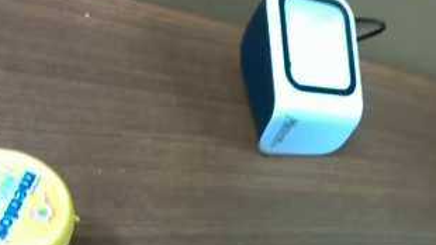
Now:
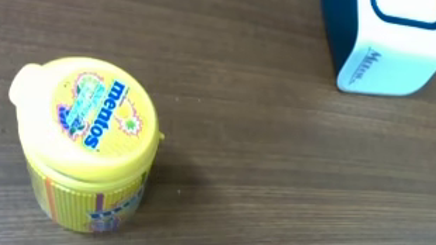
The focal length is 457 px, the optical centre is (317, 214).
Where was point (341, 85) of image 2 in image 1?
[263, 149]
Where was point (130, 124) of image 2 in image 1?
[42, 212]
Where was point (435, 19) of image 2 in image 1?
[347, 85]
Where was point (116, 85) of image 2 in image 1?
[27, 174]
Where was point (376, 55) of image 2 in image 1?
[294, 121]
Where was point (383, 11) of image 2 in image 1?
[298, 82]
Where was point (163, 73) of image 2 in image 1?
[85, 147]
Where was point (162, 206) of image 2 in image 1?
out of view
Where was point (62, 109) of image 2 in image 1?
out of view
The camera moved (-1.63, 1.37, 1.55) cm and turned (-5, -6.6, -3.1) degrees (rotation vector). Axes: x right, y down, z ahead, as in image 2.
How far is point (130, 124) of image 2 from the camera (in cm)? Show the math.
In image 1: (42, 212)
Lens distortion: small
With the camera's turn undone = (42, 212) rotated by (5, 6.6, 3.1) degrees = (110, 161)
Disparity in y = 161 - 124 = 37 px
Pixels from centre = 161 - 214 = -53 px
Depth = (focal length * move down - pixels from centre * move ahead) / disparity = (457 * 1.37 - (-53) * 1.55) / 37 = (626.09 - (-82.15)) / 37 = 708.24 / 37 = 19.1 cm
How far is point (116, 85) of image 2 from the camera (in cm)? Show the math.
In image 1: (27, 174)
Lens distortion: small
With the camera's turn undone = (27, 174) rotated by (5, 6.6, 3.1) degrees = (96, 124)
Disparity in y = 124 - 85 = 39 px
Pixels from centre = 124 - 214 = -90 px
Depth = (focal length * move down - pixels from centre * move ahead) / disparity = (457 * 1.37 - (-90) * 1.55) / 39 = (626.09 - (-139.5)) / 39 = 765.59 / 39 = 19.6 cm
